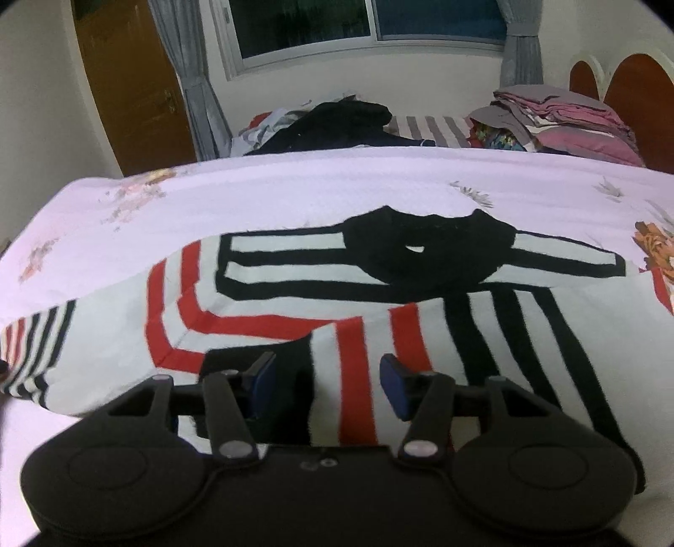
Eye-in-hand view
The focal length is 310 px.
**Question:** Give a pixel on the pink flowered bedsheet, and its distance along the optical axis in centimeters.
**Answer:** (294, 189), 37cm

**Question:** Answer this for the image: the small knitted sweater near (379, 294) closer to the camera than the surface at (142, 212)?
**Answer:** yes

**Question:** Point to a wooden door.
**Answer:** (135, 84)

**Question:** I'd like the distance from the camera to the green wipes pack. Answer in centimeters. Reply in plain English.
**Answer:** The camera can't see the green wipes pack from here.

